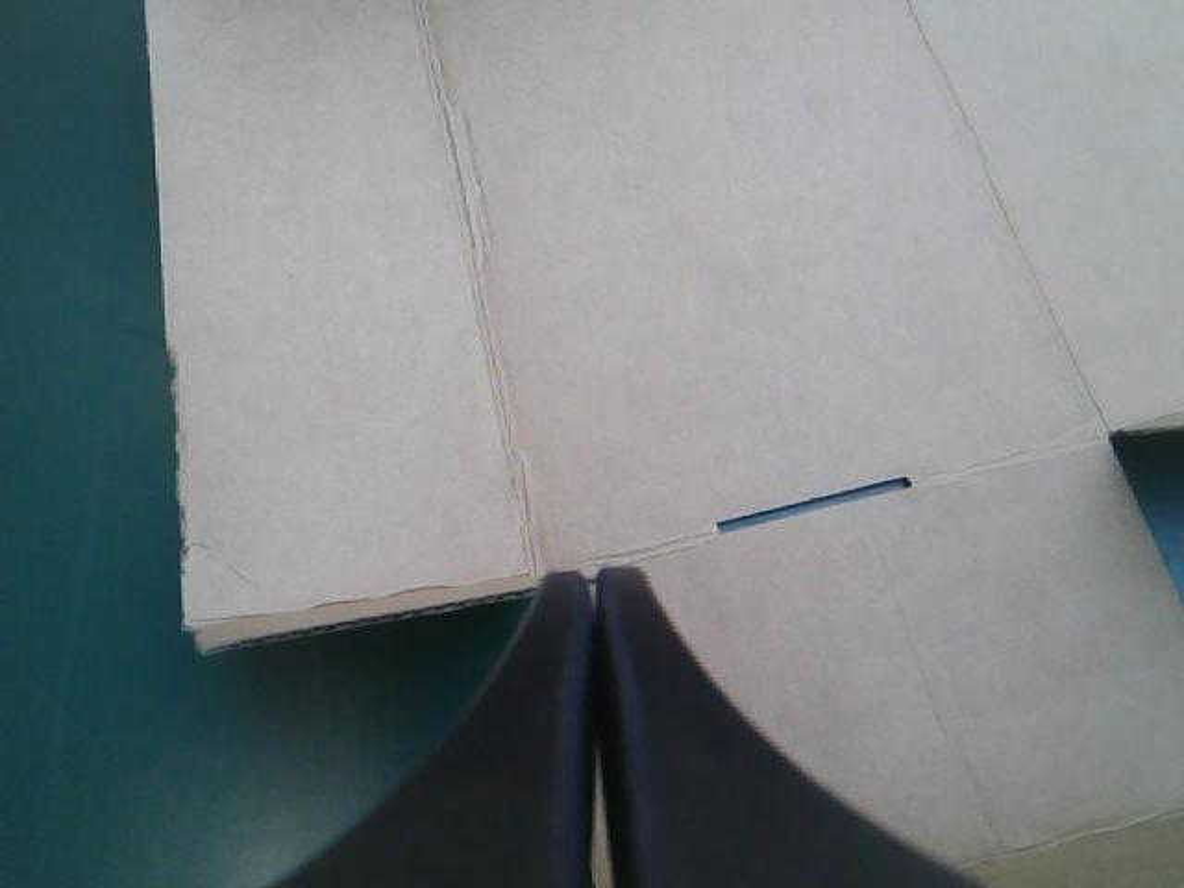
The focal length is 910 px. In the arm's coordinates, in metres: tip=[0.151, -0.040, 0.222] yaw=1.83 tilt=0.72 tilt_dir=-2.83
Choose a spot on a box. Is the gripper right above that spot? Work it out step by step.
Box: pixel (740, 278)
Spot straight below the gripper: (619, 689)
Offset right in the image ≈ 0.045 m
Offset up in the image ≈ 0.128 m
Image right, in the arm's axes = (cos(yaw), sin(yaw)) = (cos(1.83), sin(1.83)) = (-0.256, 0.967)
Image up, in the arm's axes = (-sin(yaw), cos(yaw)) = (-0.967, -0.256)
Move = offset right * image right + offset up * image up = 0.045 * (-0.256, 0.967) + 0.128 * (-0.967, -0.256) = (-0.135, 0.011) m
Target = tip + move = (0.151, -0.040) + (-0.135, 0.011) = (0.016, -0.029) m
Length of the move = sqrt((-0.135)^2 + 0.011^2) = 0.135 m
Lined up (within 0.02 m)? 0.135 >= 0.02, so no
